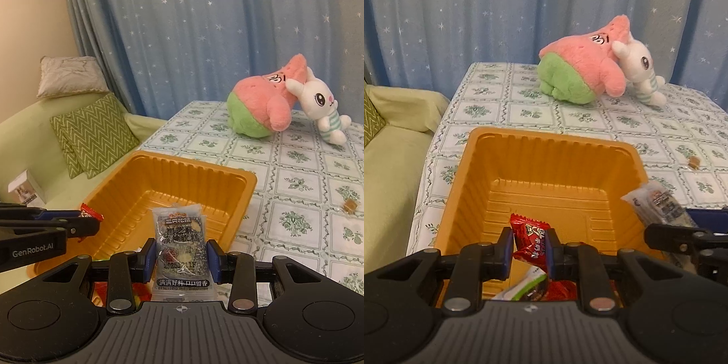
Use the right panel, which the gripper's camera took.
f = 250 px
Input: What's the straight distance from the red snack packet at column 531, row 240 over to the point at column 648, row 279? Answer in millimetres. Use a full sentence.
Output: Measured point to point, the red snack packet at column 531, row 240 and the point at column 648, row 279 are 91 mm apart.
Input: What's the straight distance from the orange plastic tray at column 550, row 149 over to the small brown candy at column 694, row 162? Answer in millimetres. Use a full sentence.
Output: Measured point to point, the orange plastic tray at column 550, row 149 and the small brown candy at column 694, row 162 are 293 mm apart.
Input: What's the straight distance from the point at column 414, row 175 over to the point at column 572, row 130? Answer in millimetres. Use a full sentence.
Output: Measured point to point, the point at column 414, row 175 and the point at column 572, row 130 are 607 mm apart.
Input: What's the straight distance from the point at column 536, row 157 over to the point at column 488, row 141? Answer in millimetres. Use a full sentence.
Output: Measured point to point, the point at column 536, row 157 and the point at column 488, row 141 are 65 mm apart.
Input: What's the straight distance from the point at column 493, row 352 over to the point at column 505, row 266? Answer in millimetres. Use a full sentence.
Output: Measured point to point, the point at column 493, row 352 and the point at column 505, row 266 are 51 mm apart.
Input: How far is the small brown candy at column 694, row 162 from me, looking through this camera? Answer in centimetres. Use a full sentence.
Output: The small brown candy at column 694, row 162 lies at roughly 40.7 cm from the camera.
